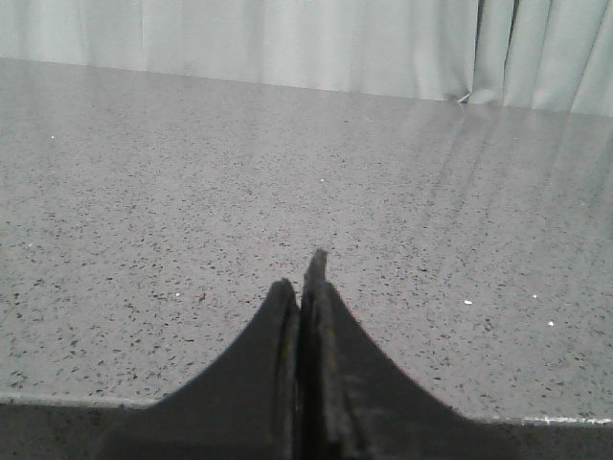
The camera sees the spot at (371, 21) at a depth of 73.0 centimeters.
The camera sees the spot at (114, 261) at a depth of 26.9 centimeters.
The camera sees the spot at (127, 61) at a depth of 74.3 centimeters.
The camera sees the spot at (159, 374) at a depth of 19.8 centimeters.
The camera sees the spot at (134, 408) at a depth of 18.1 centimeters.
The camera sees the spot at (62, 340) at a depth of 20.9 centimeters.
